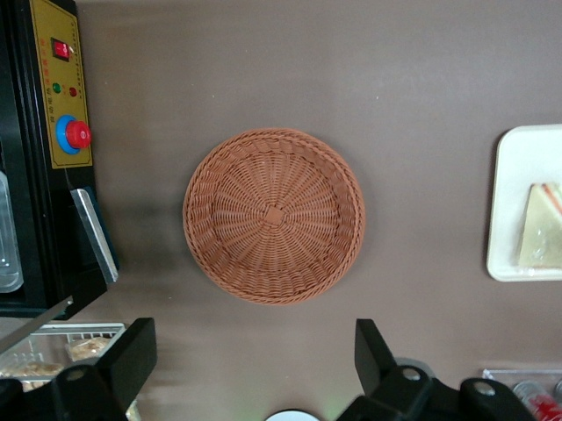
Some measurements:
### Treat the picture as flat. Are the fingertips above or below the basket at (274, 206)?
Below.

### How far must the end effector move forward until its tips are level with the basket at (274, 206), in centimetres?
42.5 cm.

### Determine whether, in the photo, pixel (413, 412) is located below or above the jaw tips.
Below.

